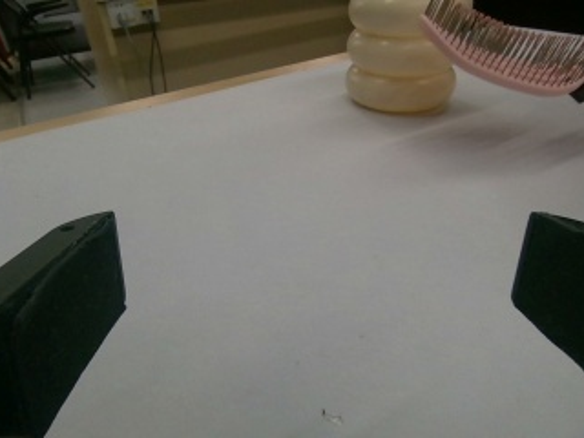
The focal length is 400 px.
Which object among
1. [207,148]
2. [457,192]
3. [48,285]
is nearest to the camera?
[48,285]

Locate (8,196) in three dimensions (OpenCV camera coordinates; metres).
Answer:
(-0.206, -0.017, 0.277)

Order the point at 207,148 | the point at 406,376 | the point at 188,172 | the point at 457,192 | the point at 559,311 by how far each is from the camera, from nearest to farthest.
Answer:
the point at 559,311
the point at 406,376
the point at 457,192
the point at 188,172
the point at 207,148

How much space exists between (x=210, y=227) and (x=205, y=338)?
0.274 ft

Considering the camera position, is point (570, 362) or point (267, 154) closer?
point (570, 362)

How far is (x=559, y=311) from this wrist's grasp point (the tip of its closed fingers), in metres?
0.06

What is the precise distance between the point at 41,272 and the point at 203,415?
103 millimetres

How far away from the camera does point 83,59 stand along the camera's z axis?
3.11m

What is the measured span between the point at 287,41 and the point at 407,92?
150.5cm

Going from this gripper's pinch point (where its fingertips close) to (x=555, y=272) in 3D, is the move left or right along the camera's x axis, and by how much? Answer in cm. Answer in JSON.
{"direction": "right", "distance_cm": 5.1}

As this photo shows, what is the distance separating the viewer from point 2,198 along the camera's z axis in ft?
0.90

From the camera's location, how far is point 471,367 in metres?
0.16

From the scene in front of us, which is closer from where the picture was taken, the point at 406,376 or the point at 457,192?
the point at 406,376

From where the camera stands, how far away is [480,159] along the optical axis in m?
0.30

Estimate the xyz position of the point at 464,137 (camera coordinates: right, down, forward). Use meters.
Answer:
(0.140, -0.066, 0.328)

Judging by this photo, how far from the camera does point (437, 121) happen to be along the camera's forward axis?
357mm

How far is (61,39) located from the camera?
279.6cm

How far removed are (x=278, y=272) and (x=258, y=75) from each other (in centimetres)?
42.5

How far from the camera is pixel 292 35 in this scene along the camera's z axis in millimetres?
1703

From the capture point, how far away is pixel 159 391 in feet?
0.50

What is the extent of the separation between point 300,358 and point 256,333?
0.02 metres

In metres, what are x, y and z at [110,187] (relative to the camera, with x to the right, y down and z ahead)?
(-0.133, -0.023, 0.283)

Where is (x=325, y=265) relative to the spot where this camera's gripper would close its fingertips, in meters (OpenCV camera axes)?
(0.013, 0.017, 0.094)

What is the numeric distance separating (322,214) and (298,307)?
0.08m

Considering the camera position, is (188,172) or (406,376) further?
(188,172)

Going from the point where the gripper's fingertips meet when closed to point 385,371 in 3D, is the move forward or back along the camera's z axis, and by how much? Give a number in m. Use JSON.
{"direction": "forward", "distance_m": 0.043}

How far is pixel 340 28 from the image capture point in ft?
5.92
